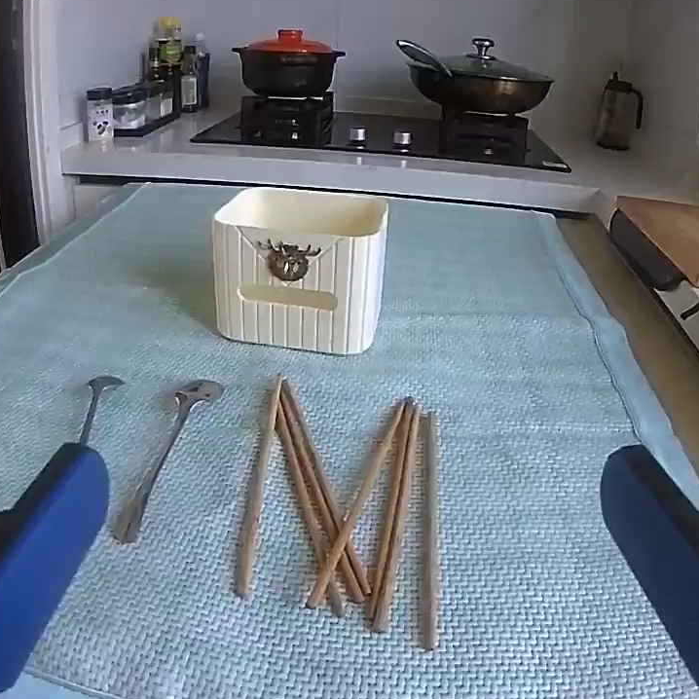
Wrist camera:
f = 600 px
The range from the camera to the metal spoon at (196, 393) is 50.1 centimeters.
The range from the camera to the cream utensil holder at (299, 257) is 54.4 centimeters.
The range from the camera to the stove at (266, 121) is 125.9 centimeters.
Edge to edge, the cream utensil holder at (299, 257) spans 16.1 centimeters.
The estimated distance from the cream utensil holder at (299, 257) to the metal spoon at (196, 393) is 15.4 centimeters.
